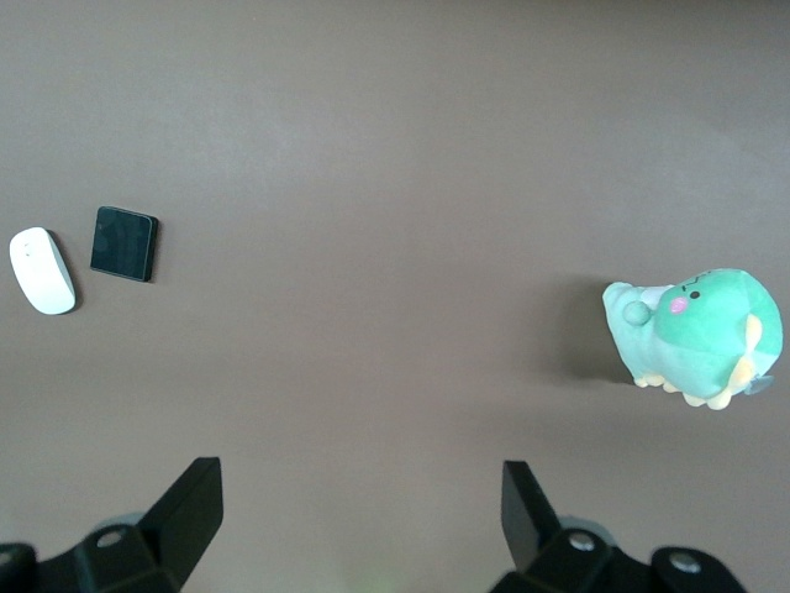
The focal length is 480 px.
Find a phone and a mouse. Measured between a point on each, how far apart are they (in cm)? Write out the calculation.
Phone: pixel (125, 242), depth ≈ 60.3 cm
Mouse: pixel (40, 271), depth ≈ 60.3 cm
Gap in the image plane ≈ 11.6 cm
Depth gap = 60.3 − 60.3 = 0.0 cm
Straight-line distance = √(gap in the image plane² + depth gap²) = √(11.6² + 0.0²) = 11.6 cm
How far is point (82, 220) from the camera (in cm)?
61.6
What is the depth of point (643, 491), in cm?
63.2
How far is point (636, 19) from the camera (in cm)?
55.2
